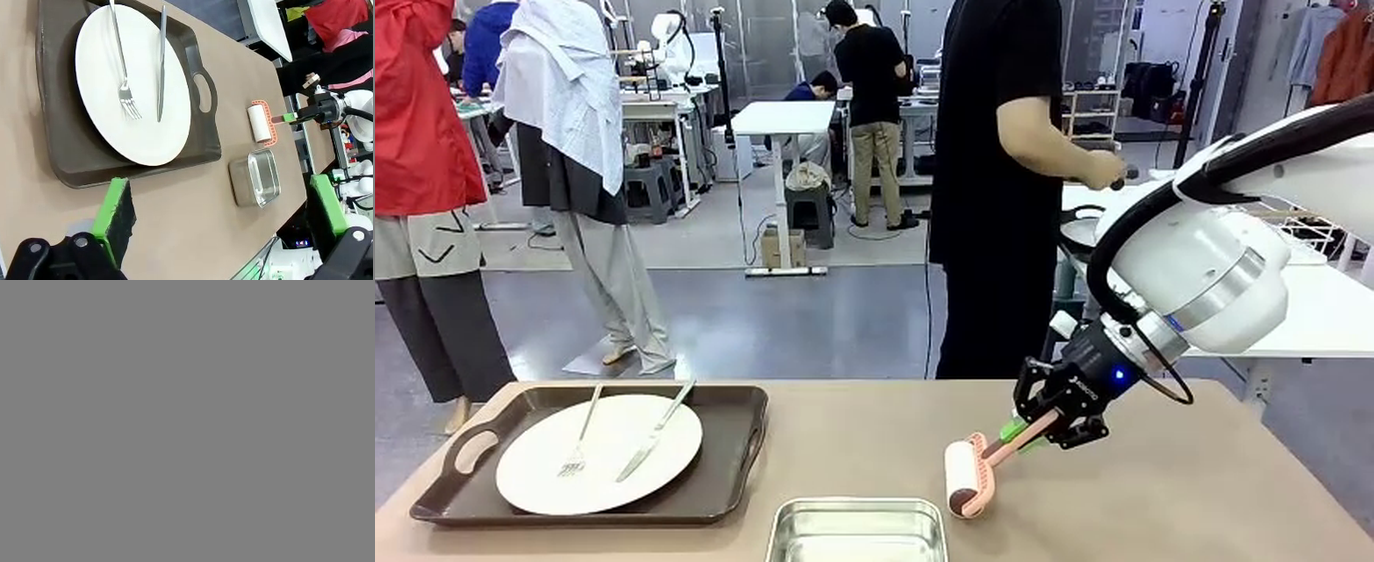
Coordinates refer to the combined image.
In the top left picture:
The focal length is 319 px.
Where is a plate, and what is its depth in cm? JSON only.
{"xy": [103, 91], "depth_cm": 41.2}
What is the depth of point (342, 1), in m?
2.558
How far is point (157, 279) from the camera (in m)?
0.403
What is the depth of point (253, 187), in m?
0.652
